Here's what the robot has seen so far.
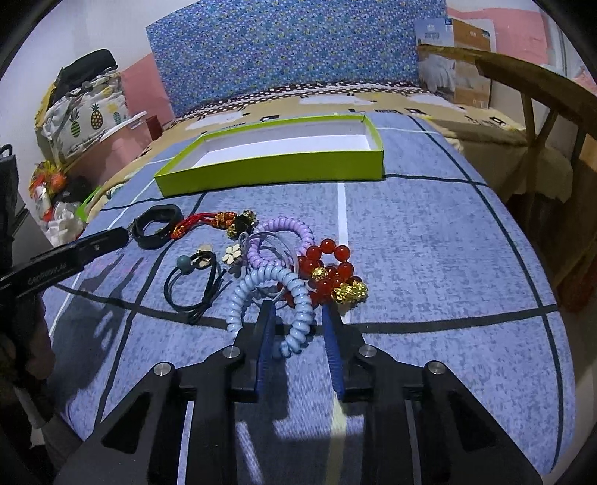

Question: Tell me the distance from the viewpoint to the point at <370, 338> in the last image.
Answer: 11.3 centimetres.

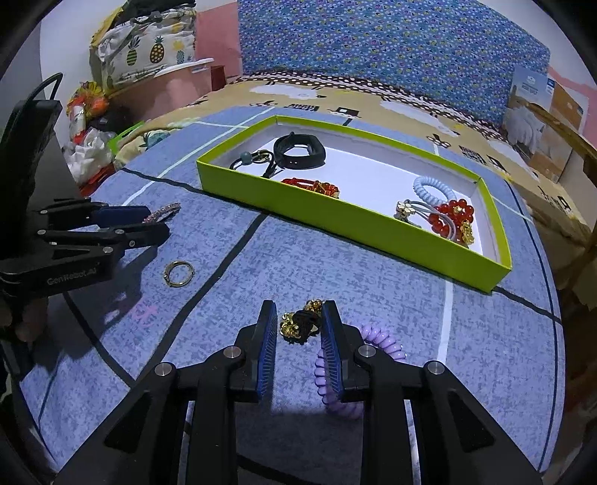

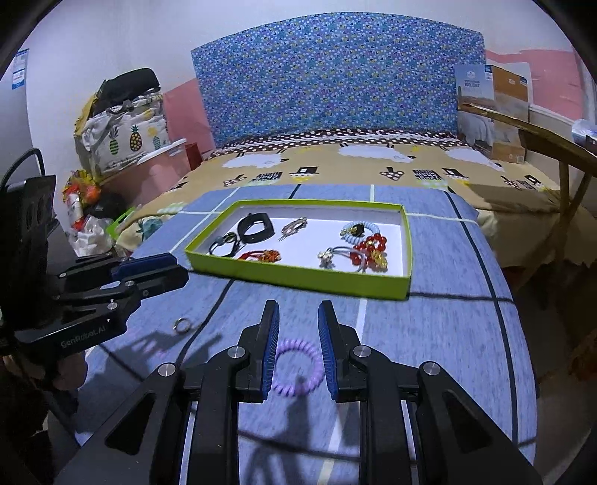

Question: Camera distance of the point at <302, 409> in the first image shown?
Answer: 9.3 centimetres.

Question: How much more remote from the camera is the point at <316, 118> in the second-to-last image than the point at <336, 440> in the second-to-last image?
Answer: 26.2 centimetres.

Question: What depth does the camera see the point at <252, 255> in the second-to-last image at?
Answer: 15.7 centimetres.

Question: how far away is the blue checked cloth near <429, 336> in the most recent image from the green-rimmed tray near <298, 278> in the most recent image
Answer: 14.2 centimetres.

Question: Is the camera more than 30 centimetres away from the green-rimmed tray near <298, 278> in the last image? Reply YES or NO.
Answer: NO.

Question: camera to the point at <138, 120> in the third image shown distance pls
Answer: 79.4 centimetres.

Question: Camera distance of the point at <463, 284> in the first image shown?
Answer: 12.3 centimetres.

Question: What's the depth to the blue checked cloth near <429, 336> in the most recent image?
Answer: 17.3 centimetres.

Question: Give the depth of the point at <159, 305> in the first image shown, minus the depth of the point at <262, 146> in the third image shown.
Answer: -107.1 centimetres.

